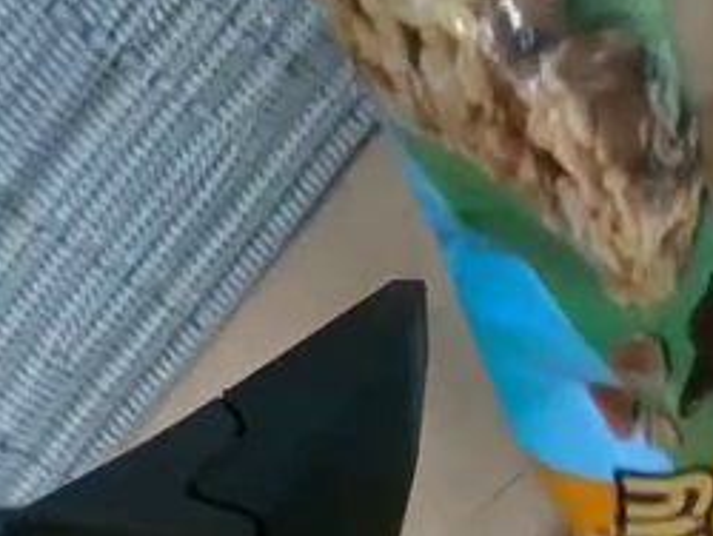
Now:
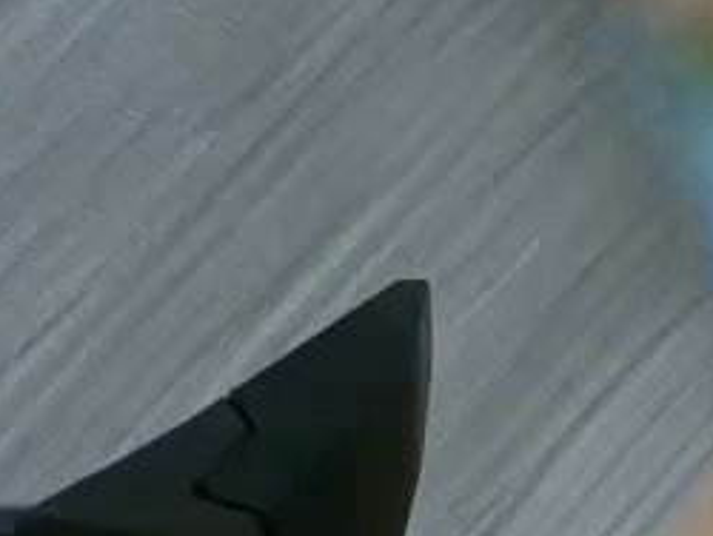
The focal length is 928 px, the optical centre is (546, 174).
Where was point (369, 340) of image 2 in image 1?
on the gripper
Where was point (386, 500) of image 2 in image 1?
on the gripper
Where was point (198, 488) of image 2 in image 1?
on the gripper
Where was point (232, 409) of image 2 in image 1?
on the gripper
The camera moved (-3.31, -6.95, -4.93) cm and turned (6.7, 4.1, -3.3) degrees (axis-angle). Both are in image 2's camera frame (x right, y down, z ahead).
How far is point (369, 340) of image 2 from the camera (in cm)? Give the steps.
In image 1: it moves with the camera, so can't triangulate
Estimated depth: about 8.7 cm
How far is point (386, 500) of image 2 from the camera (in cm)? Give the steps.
In image 1: it moves with the camera, so can't triangulate
Estimated depth: about 8.6 cm
